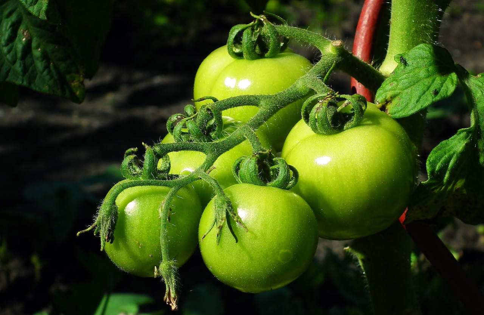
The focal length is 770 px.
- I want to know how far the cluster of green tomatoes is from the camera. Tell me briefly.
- Roughly 35.4 cm from the viewpoint.
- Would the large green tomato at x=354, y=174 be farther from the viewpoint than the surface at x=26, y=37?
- No.
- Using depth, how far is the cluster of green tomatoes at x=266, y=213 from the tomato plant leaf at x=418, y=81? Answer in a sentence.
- They're about 10.7 cm apart.
